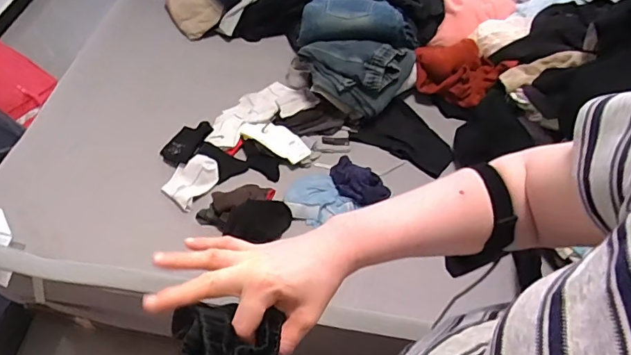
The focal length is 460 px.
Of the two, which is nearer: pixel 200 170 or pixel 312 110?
pixel 200 170

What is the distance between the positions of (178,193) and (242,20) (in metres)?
0.63

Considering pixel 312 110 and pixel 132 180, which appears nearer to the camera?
pixel 132 180

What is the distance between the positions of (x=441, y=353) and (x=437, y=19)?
1.23 meters

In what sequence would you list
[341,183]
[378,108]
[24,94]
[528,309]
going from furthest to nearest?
1. [24,94]
2. [378,108]
3. [341,183]
4. [528,309]

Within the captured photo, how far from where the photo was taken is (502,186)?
1.491 ft

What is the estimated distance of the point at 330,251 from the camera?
0.41 metres

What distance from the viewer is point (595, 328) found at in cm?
24.9

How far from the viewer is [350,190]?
114.9 cm

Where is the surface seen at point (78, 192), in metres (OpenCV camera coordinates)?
(-0.599, 0.036, 1.153)

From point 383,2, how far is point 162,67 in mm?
718

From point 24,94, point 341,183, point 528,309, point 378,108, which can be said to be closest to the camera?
point 528,309

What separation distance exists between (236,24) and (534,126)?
37.09 inches

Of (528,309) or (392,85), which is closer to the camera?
(528,309)

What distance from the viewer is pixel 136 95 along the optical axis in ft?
4.52

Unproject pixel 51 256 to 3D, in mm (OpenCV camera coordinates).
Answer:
(-601, 177, 1044)

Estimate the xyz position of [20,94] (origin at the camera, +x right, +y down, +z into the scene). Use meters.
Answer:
(-1.215, -0.344, 1.852)

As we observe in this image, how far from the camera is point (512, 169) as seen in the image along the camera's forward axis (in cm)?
45.2

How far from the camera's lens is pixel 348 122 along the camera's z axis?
4.330ft

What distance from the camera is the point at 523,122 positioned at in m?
1.22

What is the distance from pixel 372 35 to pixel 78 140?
0.85 meters

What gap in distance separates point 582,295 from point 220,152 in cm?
103.7

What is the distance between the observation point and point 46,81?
1.96 meters
